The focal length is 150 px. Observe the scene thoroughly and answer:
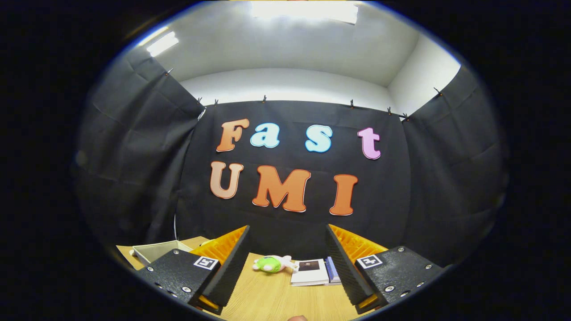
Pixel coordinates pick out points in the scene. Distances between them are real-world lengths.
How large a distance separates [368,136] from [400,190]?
0.534 m

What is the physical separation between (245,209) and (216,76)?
2.849 metres

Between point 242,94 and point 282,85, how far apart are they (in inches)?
24.95

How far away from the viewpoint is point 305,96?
1850 millimetres

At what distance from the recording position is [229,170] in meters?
1.037

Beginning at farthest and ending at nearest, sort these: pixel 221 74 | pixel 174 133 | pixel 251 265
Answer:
pixel 221 74 → pixel 174 133 → pixel 251 265

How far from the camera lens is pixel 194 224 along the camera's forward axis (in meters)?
0.911

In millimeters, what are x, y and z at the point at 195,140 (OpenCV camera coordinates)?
(-900, -279, 1165)

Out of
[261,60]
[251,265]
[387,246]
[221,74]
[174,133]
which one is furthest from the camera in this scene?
[221,74]

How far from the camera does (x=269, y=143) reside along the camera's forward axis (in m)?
1.067

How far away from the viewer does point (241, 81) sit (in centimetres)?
195.7

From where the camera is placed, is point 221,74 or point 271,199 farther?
point 221,74

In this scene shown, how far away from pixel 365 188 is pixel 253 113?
1.151 metres

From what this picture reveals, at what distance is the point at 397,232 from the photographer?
713mm

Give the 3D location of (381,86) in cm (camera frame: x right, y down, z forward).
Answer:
(182.0, -182.9, 205.4)

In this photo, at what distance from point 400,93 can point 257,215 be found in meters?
2.972

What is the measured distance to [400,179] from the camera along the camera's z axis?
33.39 inches

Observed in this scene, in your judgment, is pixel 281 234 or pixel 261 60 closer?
pixel 281 234

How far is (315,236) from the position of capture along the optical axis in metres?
0.803

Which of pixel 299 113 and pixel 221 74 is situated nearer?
pixel 299 113

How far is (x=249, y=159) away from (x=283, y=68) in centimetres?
222.0

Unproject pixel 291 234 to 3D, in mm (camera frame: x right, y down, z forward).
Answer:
(8, 492, 825)

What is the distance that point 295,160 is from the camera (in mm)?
991
